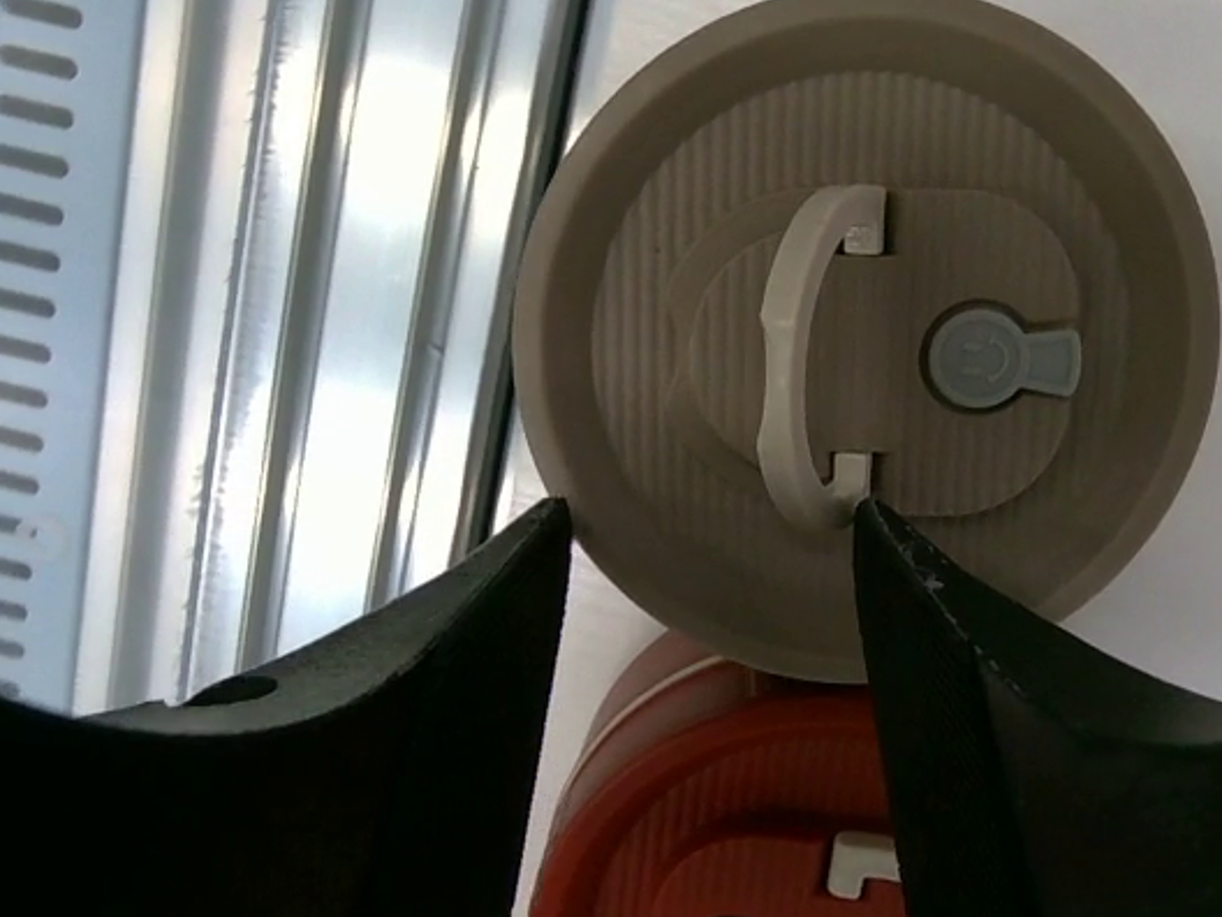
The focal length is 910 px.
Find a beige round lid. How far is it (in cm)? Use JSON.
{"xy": [871, 246], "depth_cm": 14.5}
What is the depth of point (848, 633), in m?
0.154
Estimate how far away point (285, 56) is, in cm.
19.8
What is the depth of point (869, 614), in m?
0.129
